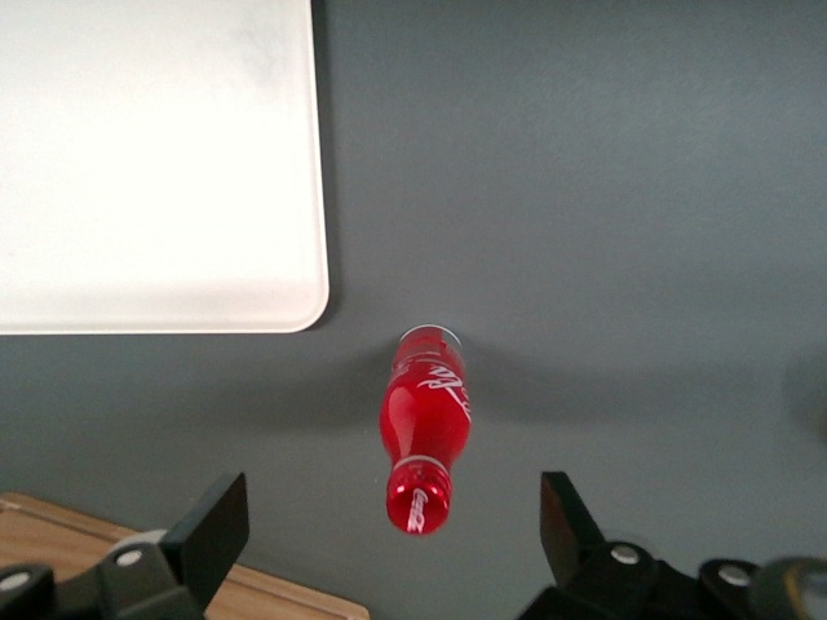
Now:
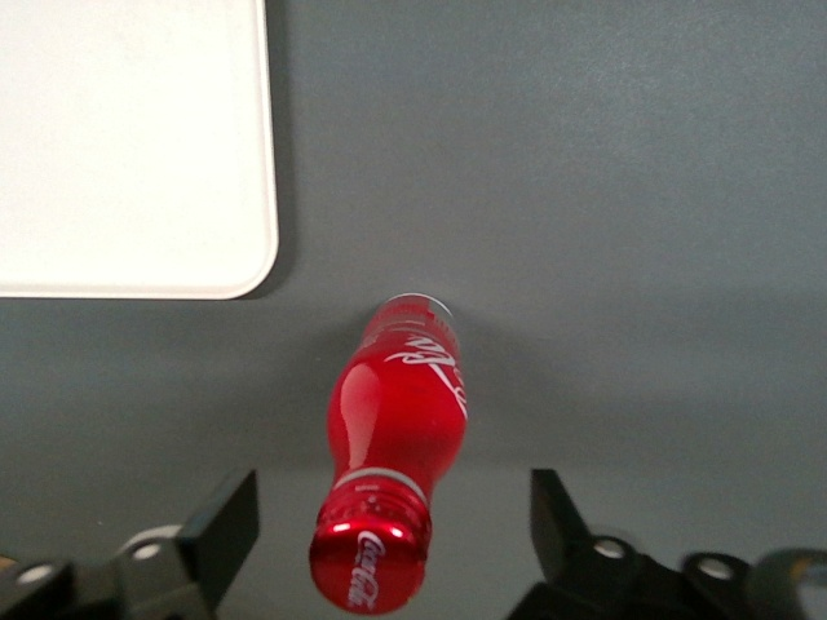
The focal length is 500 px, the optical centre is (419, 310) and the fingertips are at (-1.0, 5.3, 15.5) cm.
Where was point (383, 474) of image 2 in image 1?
[423, 459]
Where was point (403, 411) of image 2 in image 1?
[431, 420]
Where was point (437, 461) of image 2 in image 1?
[452, 451]
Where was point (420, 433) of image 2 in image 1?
[442, 434]
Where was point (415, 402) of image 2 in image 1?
[438, 414]
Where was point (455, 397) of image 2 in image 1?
[463, 409]
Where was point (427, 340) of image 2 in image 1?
[442, 368]
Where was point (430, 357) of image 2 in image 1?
[446, 382]
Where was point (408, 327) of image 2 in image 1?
[429, 358]
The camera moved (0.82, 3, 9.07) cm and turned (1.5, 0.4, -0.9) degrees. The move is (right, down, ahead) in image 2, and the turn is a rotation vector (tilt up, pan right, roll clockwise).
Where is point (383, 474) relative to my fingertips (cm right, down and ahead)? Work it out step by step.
In image 1: (423, 459)
Lens distortion: small
Corrected for the turn = (423, 459) rotated by (-1.5, -0.4, 0.9) degrees = (417, 473)
Shift in x = 417 - 383 = 34 px
Pixels from centre = 417 - 419 = -2 px
Depth = (focal length * move right - pixels from centre * move ahead) / shift = (500 * 0.82 - (-2) * 9.07) / 34 = (410 - (-18.14)) / 34 = 428.14 / 34 = 12.6 cm
Right of the camera = (x - centre x) * depth / focal length = (383 - 419) * 12.6 / 500 = -0.9 cm
Down from the camera = (y - centre y) * depth / focal length = (474 - 310) * 12.6 / 500 = 4.1 cm
From the fingertips = (right, down, depth) - fingertips = (-0.9, 4.1, 12.6) - (-1.0, 5.3, 15.5) = (0.1, -1.2, -2.9) cm
If I closed now, would that point be between the fingertips? maybe
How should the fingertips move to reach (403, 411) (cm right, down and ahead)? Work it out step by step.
In image 1: (431, 420)
Lens distortion: small
Corrected for the turn = (431, 420) rotated by (-1.5, -0.4, 0.9) degrees = (426, 434)
Shift in x = 426 - 403 = 23 px
Pixels from centre = 426 - 419 = 7 px
Depth = (focal length * move right - pixels from centre * move ahead) / shift = (500 * 0.82 - 7 * 9.07) / 23 = (410 - 63.49) / 23 = 346.51 / 23 = 15.1 cm
Right of the camera = (x - centre x) * depth / focal length = (403 - 419) * 15.1 / 500 = -0.5 cm
Down from the camera = (y - centre y) * depth / focal length = (411 - 310) * 15.1 / 500 = 3.1 cm
From the fingertips = (right, down, depth) - fingertips = (-0.5, 3.1, 15.1) - (-1.0, 5.3, 15.5) = (0.5, -2.2, -0.4) cm
If I closed now, would that point be between the fingertips? no
